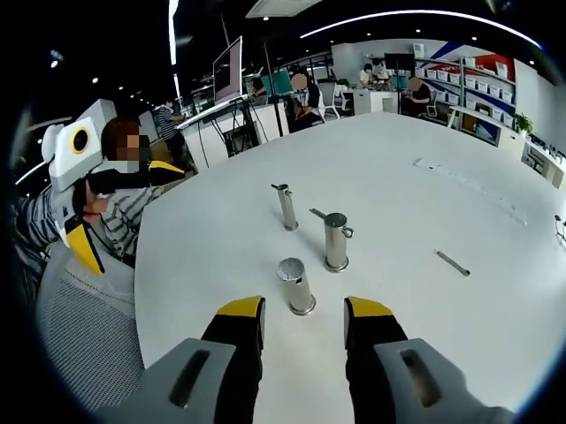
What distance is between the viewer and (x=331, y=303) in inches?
6.30

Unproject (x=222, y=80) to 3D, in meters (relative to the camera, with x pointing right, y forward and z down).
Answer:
(-0.310, 0.598, -0.582)

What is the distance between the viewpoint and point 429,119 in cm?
271.7

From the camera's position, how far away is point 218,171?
46.6cm

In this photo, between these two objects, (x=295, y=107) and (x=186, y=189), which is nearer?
(x=186, y=189)

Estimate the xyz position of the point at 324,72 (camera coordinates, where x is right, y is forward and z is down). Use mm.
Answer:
(816, 4058, -4042)

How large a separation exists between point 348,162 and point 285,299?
309mm

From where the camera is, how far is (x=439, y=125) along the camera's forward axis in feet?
2.02

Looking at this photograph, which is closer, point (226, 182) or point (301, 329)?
point (301, 329)

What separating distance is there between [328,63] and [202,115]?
5.43m

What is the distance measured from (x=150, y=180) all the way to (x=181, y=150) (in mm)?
3657

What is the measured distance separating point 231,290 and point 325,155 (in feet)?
1.17

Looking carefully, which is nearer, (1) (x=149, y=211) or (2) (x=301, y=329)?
(2) (x=301, y=329)

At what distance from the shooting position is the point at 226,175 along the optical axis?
0.43 meters

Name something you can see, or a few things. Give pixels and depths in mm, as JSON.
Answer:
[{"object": "loose cotter pin", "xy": [452, 262], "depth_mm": 154}]

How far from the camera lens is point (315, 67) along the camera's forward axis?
3.92 m

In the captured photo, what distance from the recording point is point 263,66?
4.640 ft

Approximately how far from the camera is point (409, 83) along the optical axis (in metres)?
2.53
